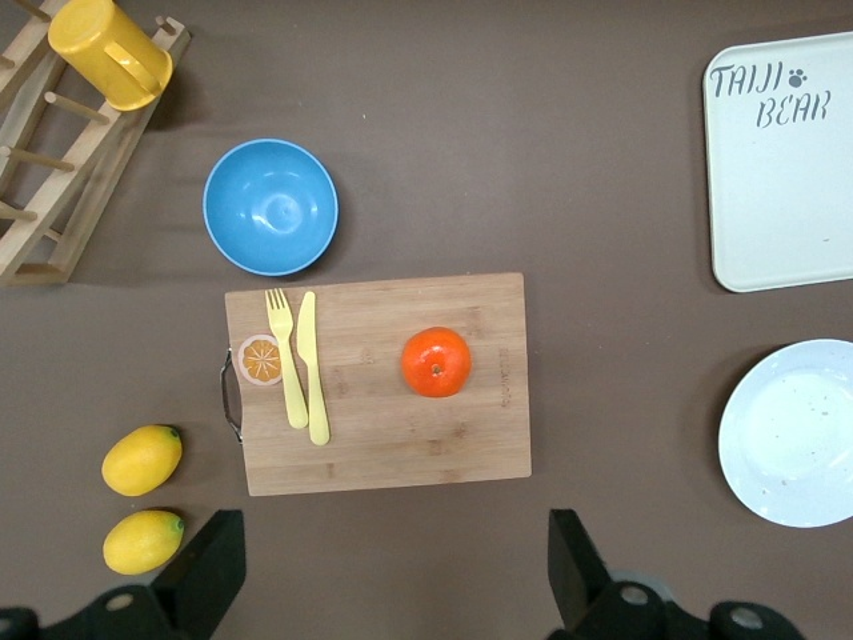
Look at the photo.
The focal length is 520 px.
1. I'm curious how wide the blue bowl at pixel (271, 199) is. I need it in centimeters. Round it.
13
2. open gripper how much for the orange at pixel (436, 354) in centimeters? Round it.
7
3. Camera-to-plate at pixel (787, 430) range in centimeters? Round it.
61
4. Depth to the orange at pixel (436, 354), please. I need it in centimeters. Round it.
52
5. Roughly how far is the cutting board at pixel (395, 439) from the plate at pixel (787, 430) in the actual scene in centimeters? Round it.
46
